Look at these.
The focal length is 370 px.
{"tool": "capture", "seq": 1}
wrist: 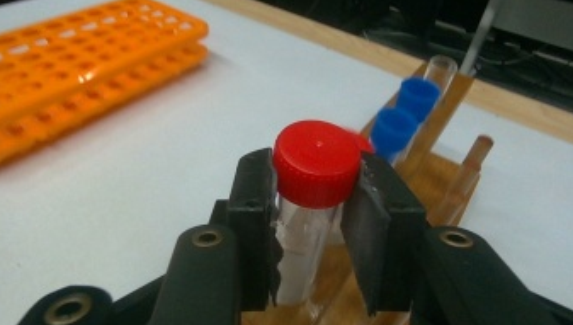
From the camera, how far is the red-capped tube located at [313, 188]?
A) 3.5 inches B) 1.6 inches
A)
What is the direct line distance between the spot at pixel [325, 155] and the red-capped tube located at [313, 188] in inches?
0.4 inches
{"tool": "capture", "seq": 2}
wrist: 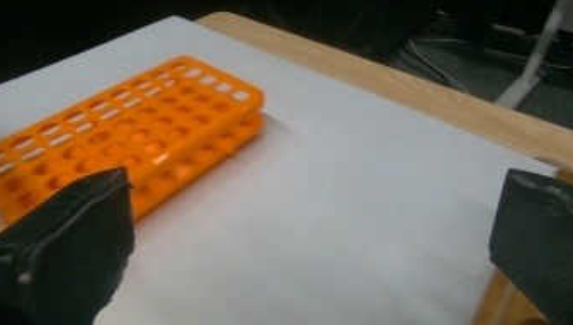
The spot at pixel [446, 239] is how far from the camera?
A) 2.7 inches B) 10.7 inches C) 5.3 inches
B)
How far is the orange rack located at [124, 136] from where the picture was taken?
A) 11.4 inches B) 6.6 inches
A)
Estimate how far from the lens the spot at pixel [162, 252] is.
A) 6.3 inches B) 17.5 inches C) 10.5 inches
C)
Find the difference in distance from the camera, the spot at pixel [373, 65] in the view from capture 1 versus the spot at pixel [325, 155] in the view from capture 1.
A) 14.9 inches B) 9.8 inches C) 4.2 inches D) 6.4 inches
A)
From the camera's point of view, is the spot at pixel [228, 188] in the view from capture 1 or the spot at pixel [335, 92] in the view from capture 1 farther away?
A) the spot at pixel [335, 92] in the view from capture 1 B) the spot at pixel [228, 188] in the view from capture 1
A)
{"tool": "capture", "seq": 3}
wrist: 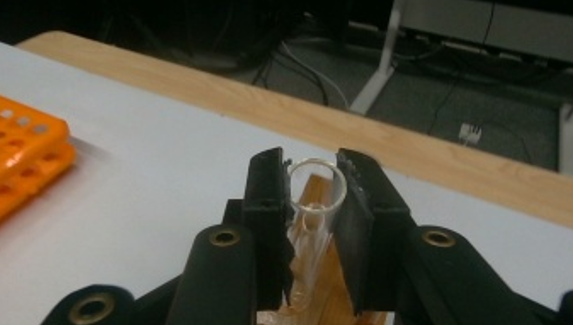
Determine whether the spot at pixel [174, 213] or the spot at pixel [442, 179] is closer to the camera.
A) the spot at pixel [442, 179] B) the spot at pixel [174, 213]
B)
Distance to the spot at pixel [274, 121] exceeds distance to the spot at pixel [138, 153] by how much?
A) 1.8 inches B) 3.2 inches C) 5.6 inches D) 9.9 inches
B)
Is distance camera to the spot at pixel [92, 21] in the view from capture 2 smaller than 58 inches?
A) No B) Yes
B)
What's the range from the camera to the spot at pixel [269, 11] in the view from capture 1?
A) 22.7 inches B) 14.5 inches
A)
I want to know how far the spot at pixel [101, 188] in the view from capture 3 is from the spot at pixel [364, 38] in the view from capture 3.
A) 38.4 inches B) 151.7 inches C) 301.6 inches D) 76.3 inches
D)
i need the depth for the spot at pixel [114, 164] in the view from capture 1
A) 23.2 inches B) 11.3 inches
B)
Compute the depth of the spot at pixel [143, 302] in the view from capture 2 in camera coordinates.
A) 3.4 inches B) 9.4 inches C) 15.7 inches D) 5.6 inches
B)
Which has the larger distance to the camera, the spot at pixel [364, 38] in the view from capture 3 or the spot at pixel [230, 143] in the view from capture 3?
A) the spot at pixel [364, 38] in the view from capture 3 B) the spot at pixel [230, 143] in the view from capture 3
A)
